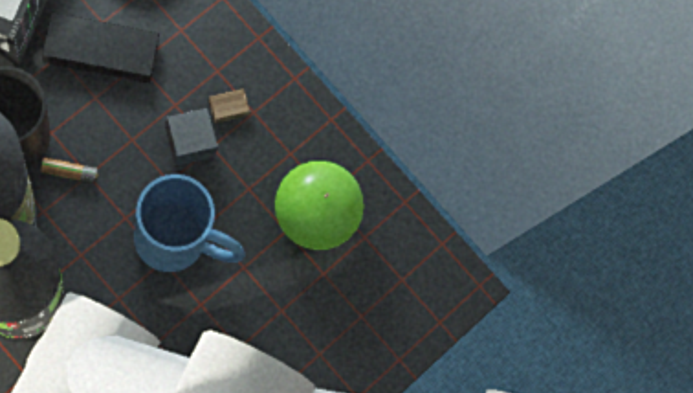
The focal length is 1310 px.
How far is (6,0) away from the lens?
3.807 feet

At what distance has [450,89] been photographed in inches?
71.62

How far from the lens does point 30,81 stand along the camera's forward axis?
1133mm

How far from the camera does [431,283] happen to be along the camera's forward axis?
1251 millimetres

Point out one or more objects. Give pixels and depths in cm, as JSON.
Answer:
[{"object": "box", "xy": [99, 46], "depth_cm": 122.0}, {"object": "block", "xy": [228, 105], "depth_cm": 123.9}, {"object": "cube", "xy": [191, 136], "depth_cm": 120.1}]

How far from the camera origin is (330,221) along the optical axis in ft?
3.851

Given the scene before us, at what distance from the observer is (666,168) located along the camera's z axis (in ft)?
7.359
